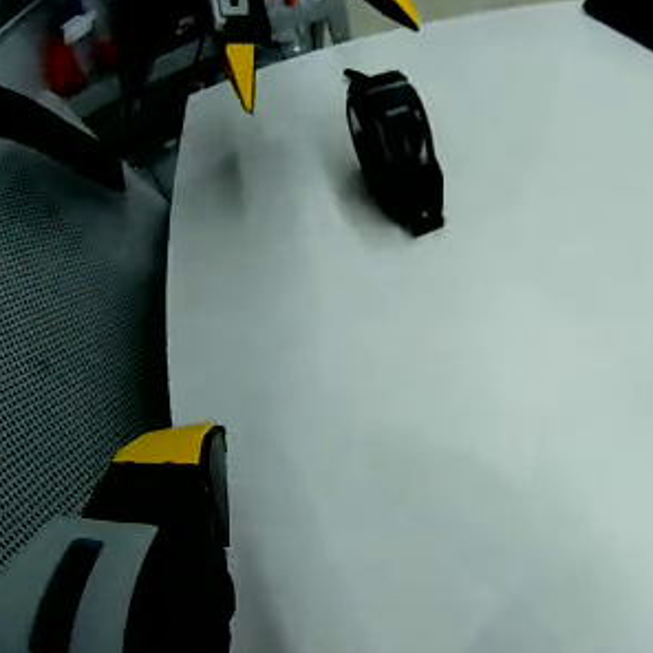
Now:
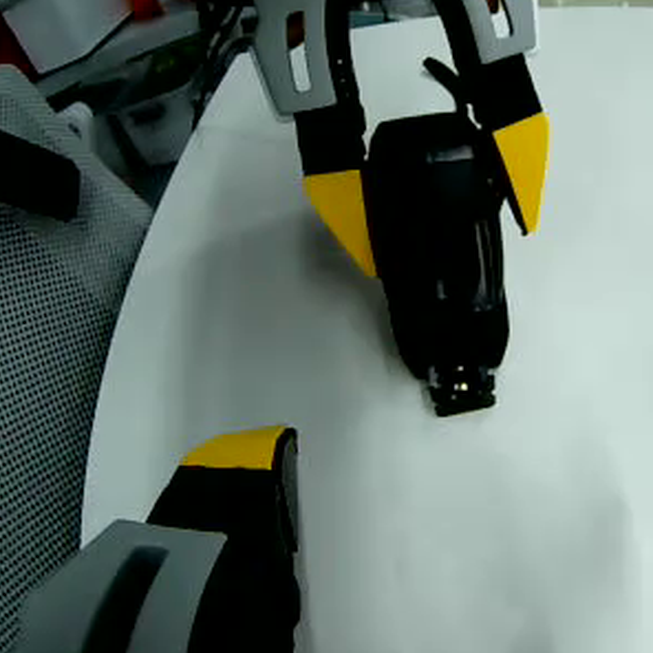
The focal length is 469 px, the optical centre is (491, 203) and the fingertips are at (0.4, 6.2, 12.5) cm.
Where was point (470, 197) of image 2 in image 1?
[408, 100]
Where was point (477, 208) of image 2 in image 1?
[414, 105]
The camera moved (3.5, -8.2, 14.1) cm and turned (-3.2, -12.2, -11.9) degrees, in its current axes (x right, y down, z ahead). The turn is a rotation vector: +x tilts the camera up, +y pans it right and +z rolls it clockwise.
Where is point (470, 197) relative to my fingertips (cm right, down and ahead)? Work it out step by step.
Same point in image 1: (408, 100)
Lens distortion: small
Without the rotation = (408, 100) rotated by (3.2, 12.2, 11.9) degrees = (533, 69)
Parallax in y = 69 - 197 = -128 px
Pixels from centre = 69 - 203 = -134 px
Depth = (focal length * move down - pixels from centre * move ahead) / parallax = (469 * (-8.2) - (-134) * 14.1) / (-128) = (-3845.8 - (-1889.4)) / (-128) = -1956.4 / (-128) = 15.3 cm
Right of the camera = (x - centre x) * depth / focal length = (470 - 491) * 15.3 / 469 = -0.7 cm
Down from the camera = (y - centre y) * depth / focal length = (197 - 203) * 15.3 / 469 = -0.2 cm
Offset = (right, down, depth) - fingertips = (-0.7, -0.2, 15.3) - (0.4, 6.2, 12.5) = (-1.1, -6.4, 2.8) cm
Between the fingers? no
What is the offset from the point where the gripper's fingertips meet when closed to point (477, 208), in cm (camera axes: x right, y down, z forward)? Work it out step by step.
Same point in image 1: (414, 105)
Lens distortion: small
Without the rotation = (414, 105) rotated by (3.2, 12.2, 11.9) degrees = (538, 75)
Parallax in y = 75 - 208 = -133 px
Pixels from centre = 75 - 203 = -128 px
Depth = (focal length * move down - pixels from centre * move ahead) / parallax = (469 * (-8.2) - (-128) * 14.1) / (-133) = (-3845.8 - (-1804.8)) / (-133) = -2041 / (-133) = 15.3 cm
Right of the camera = (x - centre x) * depth / focal length = (477 - 491) * 15.3 / 469 = -0.5 cm
Down from the camera = (y - centre y) * depth / focal length = (208 - 203) * 15.3 / 469 = 0.2 cm
Offset = (right, down, depth) - fingertips = (-0.5, 0.2, 15.3) - (0.4, 6.2, 12.5) = (-0.9, -6.0, 2.8) cm
Between the fingers? no
